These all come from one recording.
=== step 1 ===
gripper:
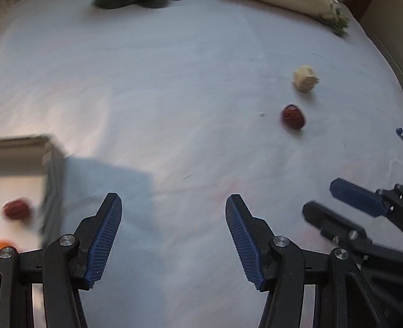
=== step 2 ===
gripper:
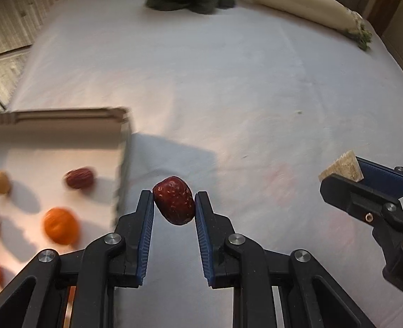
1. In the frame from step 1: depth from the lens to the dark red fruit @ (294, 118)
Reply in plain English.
Estimated at 8.2 in.
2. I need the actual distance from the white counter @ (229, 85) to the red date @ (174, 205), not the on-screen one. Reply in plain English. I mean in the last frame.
6.8 in
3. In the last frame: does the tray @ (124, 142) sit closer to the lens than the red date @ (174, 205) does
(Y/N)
N.
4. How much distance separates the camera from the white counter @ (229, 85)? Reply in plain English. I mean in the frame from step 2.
About 9.4 in.
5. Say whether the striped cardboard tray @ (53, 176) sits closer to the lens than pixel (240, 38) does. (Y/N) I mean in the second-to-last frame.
Y.
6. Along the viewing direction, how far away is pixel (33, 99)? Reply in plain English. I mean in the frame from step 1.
Maybe 7.0 in.
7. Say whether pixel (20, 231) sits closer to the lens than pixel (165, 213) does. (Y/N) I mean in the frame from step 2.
N.
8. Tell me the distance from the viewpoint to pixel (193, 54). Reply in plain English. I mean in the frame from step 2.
That's 10.0 in.
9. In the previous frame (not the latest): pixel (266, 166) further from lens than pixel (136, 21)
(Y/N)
N.
